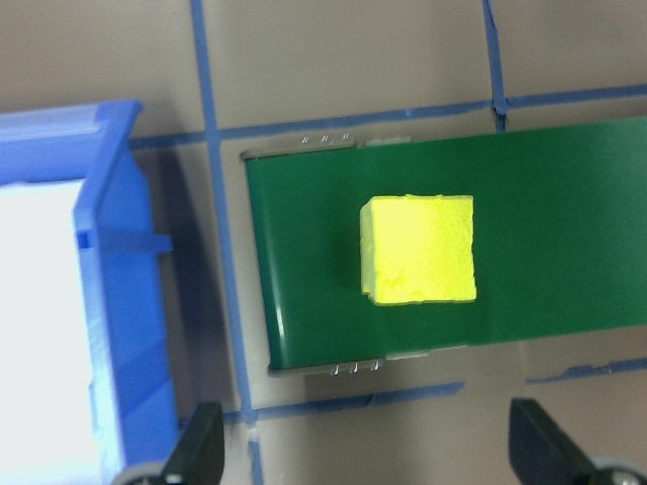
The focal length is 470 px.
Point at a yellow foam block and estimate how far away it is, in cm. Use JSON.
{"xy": [417, 237], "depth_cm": 29.8}
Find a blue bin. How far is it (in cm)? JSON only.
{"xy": [75, 141], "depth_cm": 32.7}
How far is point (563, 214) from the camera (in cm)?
32.5
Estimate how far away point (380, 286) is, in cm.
29.4
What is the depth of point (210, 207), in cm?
38.9
